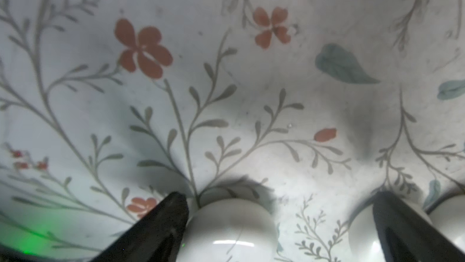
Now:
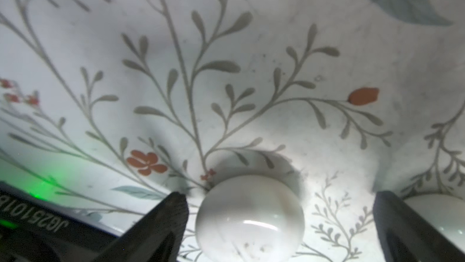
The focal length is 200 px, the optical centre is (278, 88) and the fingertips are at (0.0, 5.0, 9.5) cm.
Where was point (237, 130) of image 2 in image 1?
[227, 170]
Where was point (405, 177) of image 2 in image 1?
[366, 192]
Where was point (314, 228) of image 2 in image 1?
[298, 245]
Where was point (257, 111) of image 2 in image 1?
[243, 154]
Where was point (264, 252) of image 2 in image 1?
out of view
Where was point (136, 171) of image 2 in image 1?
[135, 216]
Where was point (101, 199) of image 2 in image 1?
[99, 247]
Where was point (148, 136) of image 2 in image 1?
[149, 184]
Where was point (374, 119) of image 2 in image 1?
[335, 150]
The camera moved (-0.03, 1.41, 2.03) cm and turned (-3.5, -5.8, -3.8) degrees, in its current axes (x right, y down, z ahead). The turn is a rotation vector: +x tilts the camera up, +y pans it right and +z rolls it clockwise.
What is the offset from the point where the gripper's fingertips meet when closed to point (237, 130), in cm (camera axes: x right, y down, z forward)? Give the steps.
Match in image 1: (227, 170)
Lens distortion: small, but non-square pixels can throw off triangulation
Estimated depth: about 8.0 cm
Right of the camera = (x - centre x) * depth / focal length = (237 - 278) * 8.0 / 200 = -1.6 cm
Down from the camera = (y - centre y) * depth / focal length = (130 - 88) * 8.0 / 200 = 1.7 cm
Offset = (right, down, depth) - fingertips = (-1.6, 1.7, 8.0) - (0.0, 5.0, 9.5) = (-1.6, -3.3, -1.5) cm
If I closed now, would that point be between the fingertips? no
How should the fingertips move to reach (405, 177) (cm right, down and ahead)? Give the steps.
Match in image 1: (366, 192)
Lens distortion: small
Corrected for the turn = (366, 192) rotated by (3.5, 5.8, 3.8) degrees = (381, 188)
Parallax in x = 381 - 405 = -24 px
Pixels from centre = 381 - 278 = 103 px
Depth = (focal length * move right - pixels from centre * move ahead) / parallax = (200 * (-0.03) - 103 * 2.03) / (-24) = (-6 - 209.09) / (-24) = -215.09 / (-24) = 9.0 cm
Right of the camera: about 5.7 cm
Down from the camera: about 3.7 cm
Offset = (right, down, depth) - fingertips = (5.7, 3.7, 9.0) - (0.0, 5.0, 9.5) = (5.7, -1.3, -0.5) cm
If I closed now, would that point be between the fingertips? no
